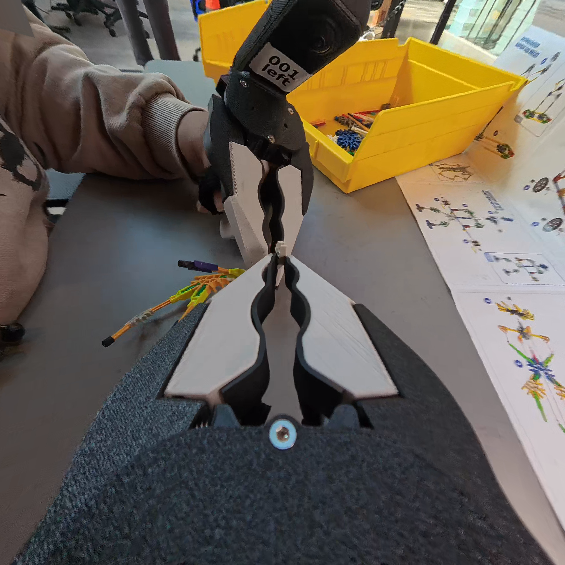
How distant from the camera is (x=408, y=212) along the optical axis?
310 millimetres

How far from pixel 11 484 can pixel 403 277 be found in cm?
32.9

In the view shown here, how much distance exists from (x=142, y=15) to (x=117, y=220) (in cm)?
455.7

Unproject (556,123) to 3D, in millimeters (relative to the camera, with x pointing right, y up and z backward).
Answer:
(332, 193, -287)

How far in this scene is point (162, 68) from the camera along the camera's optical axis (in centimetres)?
53.0

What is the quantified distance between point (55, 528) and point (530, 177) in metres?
0.49

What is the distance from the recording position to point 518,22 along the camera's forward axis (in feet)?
11.11

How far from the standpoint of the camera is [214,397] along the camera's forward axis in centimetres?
6.3

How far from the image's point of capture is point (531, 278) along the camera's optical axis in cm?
26.1

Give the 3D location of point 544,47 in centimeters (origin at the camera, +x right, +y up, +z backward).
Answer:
(34.1, 30.5, -30.8)

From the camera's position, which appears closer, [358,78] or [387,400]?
[387,400]

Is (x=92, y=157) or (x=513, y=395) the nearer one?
(x=513, y=395)

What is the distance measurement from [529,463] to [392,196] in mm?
294

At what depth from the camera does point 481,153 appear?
377 millimetres

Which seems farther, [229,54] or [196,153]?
[229,54]

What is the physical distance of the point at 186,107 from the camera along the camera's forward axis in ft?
0.77

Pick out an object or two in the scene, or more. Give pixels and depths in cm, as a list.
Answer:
- sleeve (107, 122): 24.4 cm

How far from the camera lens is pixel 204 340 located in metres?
0.08
